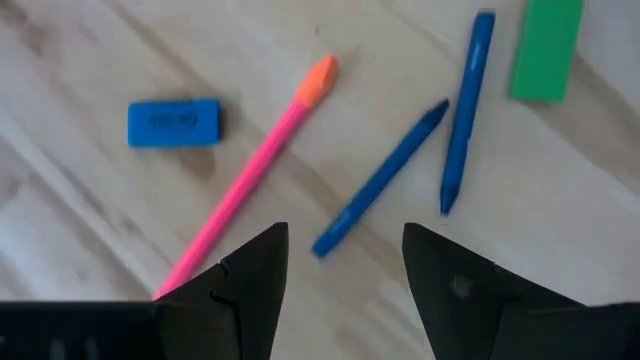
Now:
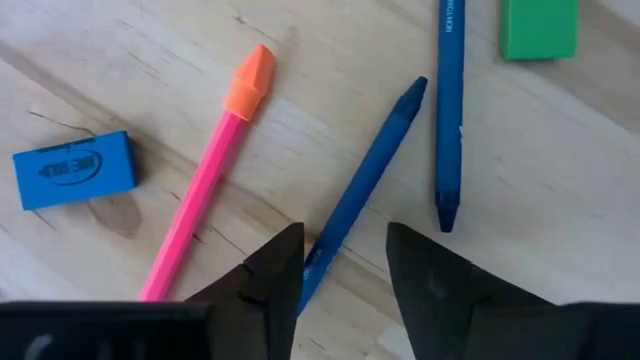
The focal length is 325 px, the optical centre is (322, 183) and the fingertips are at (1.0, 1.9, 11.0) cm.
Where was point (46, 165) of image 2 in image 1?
[154, 116]
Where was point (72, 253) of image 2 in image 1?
[159, 183]
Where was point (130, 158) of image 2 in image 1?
[218, 121]
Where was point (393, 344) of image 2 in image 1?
[391, 295]
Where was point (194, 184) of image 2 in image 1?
[259, 153]
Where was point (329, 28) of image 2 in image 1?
[383, 53]
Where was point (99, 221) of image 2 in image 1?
[183, 163]
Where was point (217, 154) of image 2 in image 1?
[282, 132]
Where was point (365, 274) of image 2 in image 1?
[378, 239]
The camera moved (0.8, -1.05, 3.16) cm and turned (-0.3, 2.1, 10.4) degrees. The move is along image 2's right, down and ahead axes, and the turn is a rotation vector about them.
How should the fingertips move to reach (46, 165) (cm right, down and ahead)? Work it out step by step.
Same point in image 1: (154, 116)
Lens distortion: small
Corrected for the turn = (154, 116) rotated by (0.3, -2.1, -10.4) degrees = (129, 146)
Shift in x = 129 − 46 = 83 px
Pixels from centre = 129 − 322 = -193 px
Depth = (focal length × move right − pixels from centre × move ahead) ÷ shift = (325 × 0.8 − (-193) × 3.16) ÷ 83 = (260 − (-609.88)) ÷ 83 = 869.88 ÷ 83 = 10.5 cm
Right of the camera = (x − centre x) × depth ÷ focal length = (46 − 322) × 10.5 ÷ 325 = -8.9 cm
Down from the camera = (y − centre y) × depth ÷ focal length = (165 − 183) × 10.5 ÷ 325 = -0.6 cm
Offset = (right, down, depth) − fingertips = (-8.9, -0.6, 10.5) − (1.0, 1.9, 11.0) = (-9.9, -2.5, -0.5) cm
If I closed now, would that point be between the fingertips? no
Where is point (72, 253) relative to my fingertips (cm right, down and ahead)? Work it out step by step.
Same point in image 1: (159, 183)
Lens distortion: small
Corrected for the turn = (159, 183) rotated by (0.3, -2.1, -10.4) degrees = (147, 212)
Shift in x = 147 − 72 = 75 px
Pixels from centre = 147 − 322 = -175 px
Depth = (focal length × move right − pixels from centre × move ahead) ÷ shift = (325 × 0.8 − (-175) × 3.16) ÷ 75 = (260 − (-553)) ÷ 75 = 813 ÷ 75 = 10.8 cm
Right of the camera = (x − centre x) × depth ÷ focal length = (72 − 322) × 10.8 ÷ 325 = -8.3 cm
Down from the camera = (y − centre y) × depth ÷ focal length = (253 − 183) × 10.8 ÷ 325 = 2.3 cm
Offset = (right, down, depth) − fingertips = (-8.3, 2.3, 10.8) − (1.0, 1.9, 11.0) = (-9.3, 0.4, -0.2) cm
If I closed now, would that point be between the fingertips? no
